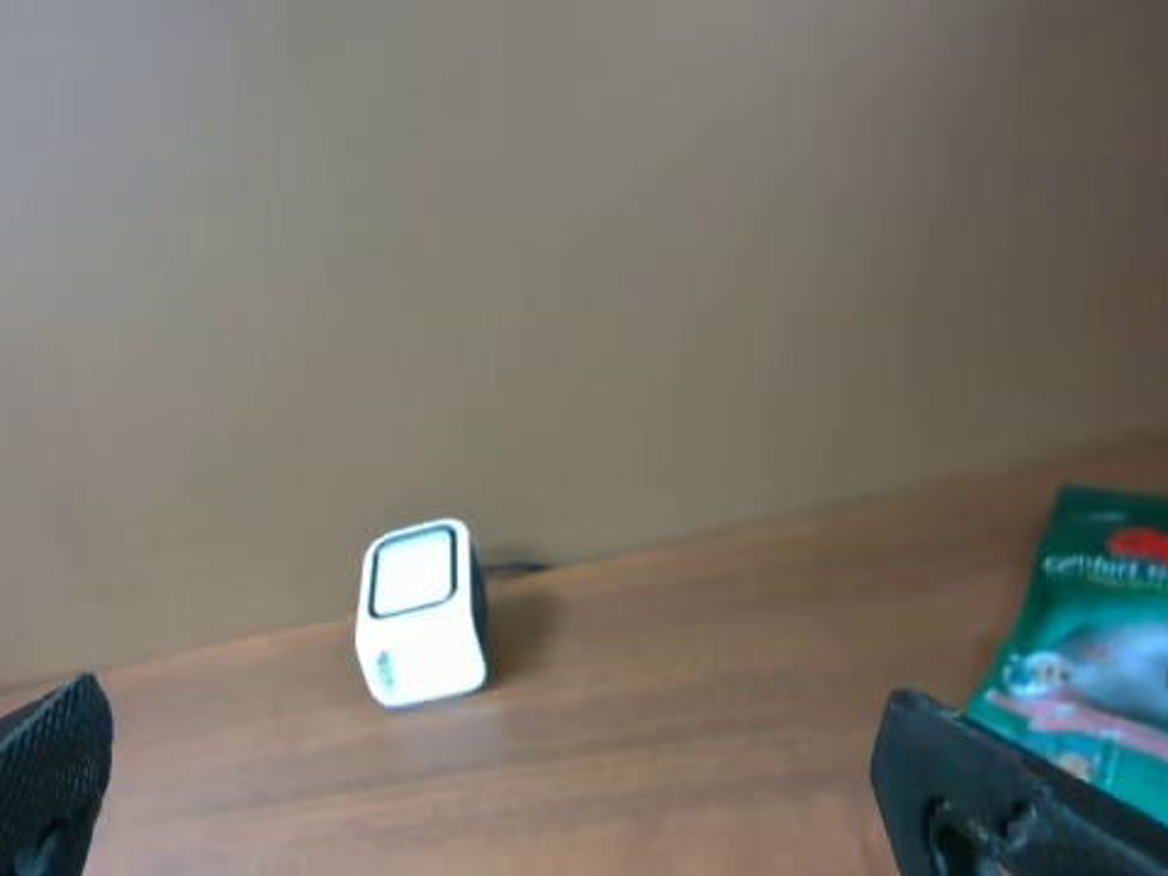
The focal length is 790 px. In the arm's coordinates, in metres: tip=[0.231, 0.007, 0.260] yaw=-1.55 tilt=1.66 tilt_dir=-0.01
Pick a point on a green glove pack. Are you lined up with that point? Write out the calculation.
Green glove pack: at (1130, 684)
Where the gripper would land, going straight down: below the image
Offset right in the image ≈ 0.242 m
Offset up in the image ≈ 0.247 m
Image right, in the arm's axes = (cos(yaw), sin(yaw)) = (cos(-1.55), sin(-1.55)) = (0.021, -1.000)
Image up, in the arm's axes = (-sin(yaw), cos(yaw)) = (1.000, 0.021)
Move = offset right · image right + offset up · image up = 0.242 · (0.021, -1.000) + 0.247 · (1.000, 0.021) = (0.252, -0.237) m
New position = tip + move = (0.231, 0.007) + (0.252, -0.237) = (0.483, -0.230) m
Distance to move = √(0.252² + (-0.237)²) = 0.346 m
Lined up (within 0.02 m)? 0.346 ≥ 0.02, so no
